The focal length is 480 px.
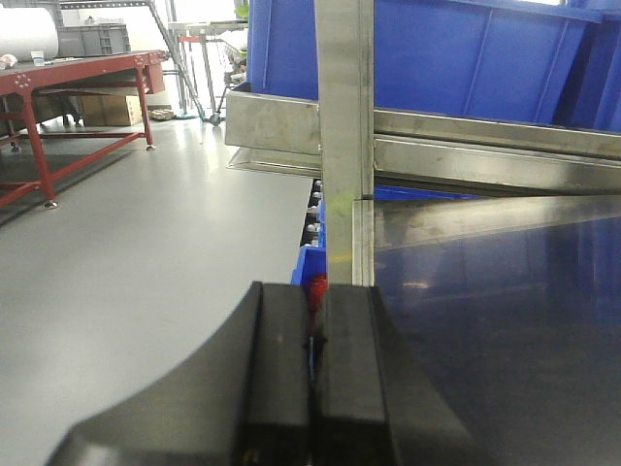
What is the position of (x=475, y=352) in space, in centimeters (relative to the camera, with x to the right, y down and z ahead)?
(11.7, 9.5, 32.4)

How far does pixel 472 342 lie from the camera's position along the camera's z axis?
0.328 m

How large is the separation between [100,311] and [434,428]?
1.958 metres

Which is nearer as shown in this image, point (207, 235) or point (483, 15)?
point (483, 15)

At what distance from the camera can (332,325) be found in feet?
0.316

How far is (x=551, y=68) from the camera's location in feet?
2.170

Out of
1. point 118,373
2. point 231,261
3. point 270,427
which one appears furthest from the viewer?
point 231,261

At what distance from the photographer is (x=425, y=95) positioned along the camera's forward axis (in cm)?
67.3

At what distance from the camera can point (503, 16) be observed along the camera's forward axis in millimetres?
632

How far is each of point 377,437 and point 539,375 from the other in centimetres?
28.7

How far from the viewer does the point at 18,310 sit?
186.2 cm

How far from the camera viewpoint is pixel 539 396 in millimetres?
293

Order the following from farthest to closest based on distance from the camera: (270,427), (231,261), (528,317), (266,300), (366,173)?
(231,261) > (366,173) > (528,317) > (266,300) > (270,427)

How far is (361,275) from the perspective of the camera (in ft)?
1.538

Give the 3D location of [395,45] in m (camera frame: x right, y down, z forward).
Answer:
(0.125, -0.222, 0.646)

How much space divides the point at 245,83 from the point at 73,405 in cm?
119.8

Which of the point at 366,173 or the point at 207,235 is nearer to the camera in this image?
the point at 366,173

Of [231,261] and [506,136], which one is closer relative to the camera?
[506,136]

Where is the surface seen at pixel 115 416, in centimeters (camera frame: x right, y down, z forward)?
(-2.5, 2.8, 6.5)

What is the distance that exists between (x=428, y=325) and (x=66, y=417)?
1432mm

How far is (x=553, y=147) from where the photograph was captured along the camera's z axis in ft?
1.969

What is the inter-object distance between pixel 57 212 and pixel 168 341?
58.08 inches

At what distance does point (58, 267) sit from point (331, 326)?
7.649 ft
